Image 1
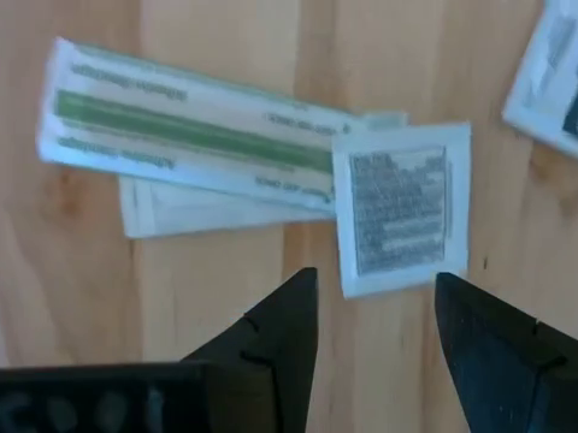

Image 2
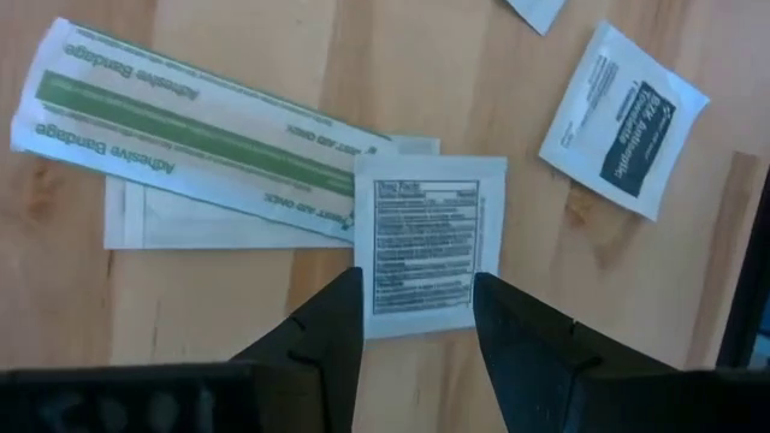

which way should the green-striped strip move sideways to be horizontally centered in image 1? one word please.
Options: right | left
right
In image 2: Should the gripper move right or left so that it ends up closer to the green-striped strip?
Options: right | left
left
